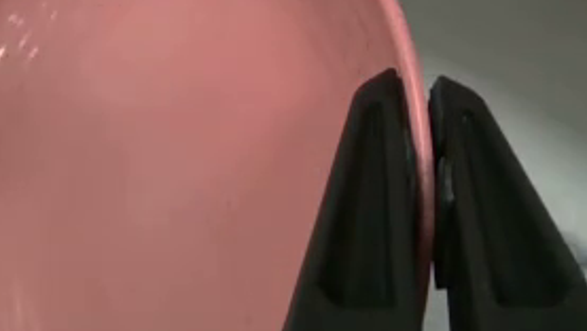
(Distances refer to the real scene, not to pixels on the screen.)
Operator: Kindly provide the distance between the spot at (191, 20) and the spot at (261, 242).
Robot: around 60 mm
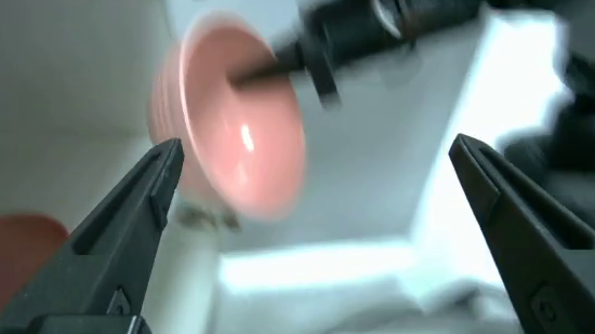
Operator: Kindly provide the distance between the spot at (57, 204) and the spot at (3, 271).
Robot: around 87 mm
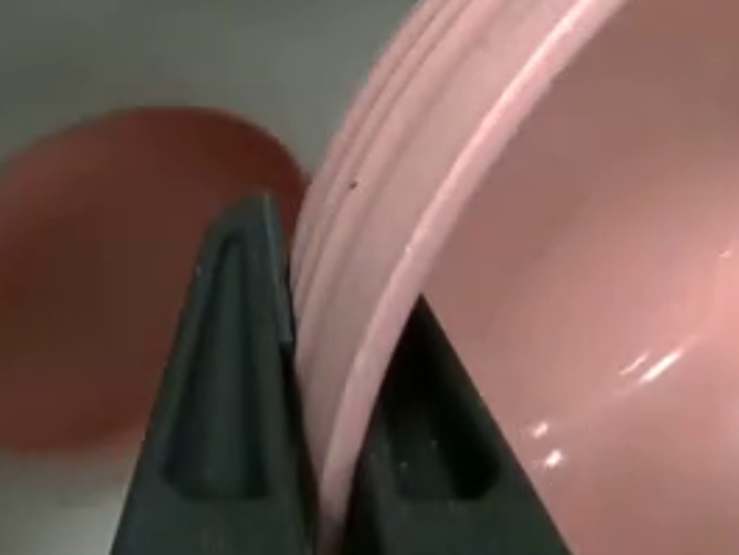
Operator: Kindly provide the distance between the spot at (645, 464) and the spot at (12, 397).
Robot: around 250 mm
